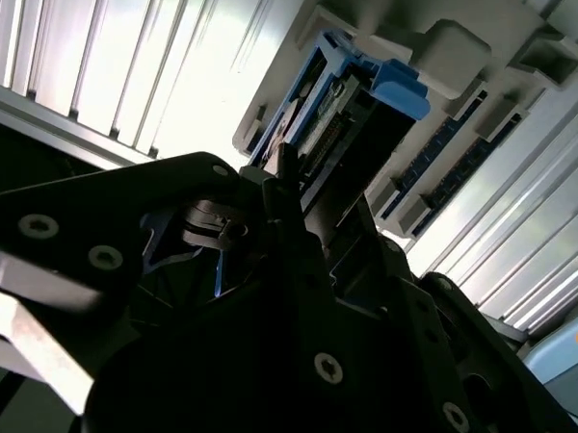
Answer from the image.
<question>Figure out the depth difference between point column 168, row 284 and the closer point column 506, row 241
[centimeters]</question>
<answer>99.2 cm.</answer>
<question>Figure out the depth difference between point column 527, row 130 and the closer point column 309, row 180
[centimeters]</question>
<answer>20.7 cm.</answer>
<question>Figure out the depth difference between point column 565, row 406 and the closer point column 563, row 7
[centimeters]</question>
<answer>18.8 cm.</answer>
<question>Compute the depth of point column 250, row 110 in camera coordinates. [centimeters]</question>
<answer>33.8 cm.</answer>
